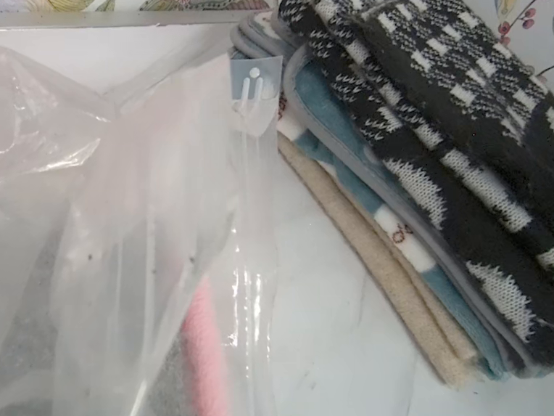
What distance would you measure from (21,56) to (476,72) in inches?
14.47

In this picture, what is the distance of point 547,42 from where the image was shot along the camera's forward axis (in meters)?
0.816

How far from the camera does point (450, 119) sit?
389mm

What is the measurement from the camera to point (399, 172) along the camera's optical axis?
0.386 metres

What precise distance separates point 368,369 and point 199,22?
370 millimetres

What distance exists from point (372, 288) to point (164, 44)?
27.7 centimetres

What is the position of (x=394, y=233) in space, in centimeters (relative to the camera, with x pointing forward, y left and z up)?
(39.5, -7.5, -1.6)

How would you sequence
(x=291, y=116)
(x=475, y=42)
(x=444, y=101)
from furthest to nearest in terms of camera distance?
(x=475, y=42)
(x=291, y=116)
(x=444, y=101)

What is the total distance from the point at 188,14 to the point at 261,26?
0.476ft

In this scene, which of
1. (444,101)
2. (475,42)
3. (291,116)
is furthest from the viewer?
(475,42)

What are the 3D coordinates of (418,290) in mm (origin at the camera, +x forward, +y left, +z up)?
(400, -90, -54)

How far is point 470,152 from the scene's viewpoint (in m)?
0.374

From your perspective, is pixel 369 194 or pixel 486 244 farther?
pixel 369 194

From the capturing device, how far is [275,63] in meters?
0.431

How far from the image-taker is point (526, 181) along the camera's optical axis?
0.385 metres

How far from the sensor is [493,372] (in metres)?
0.377

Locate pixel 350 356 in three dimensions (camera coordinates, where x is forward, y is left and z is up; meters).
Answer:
(0.389, -0.046, -0.098)

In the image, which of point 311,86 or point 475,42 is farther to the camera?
point 475,42

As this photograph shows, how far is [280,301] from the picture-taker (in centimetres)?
38.0

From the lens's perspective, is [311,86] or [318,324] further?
[311,86]

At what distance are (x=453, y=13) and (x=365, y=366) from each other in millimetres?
315

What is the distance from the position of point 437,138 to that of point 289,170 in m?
0.124

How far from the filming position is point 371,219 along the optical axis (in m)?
0.407
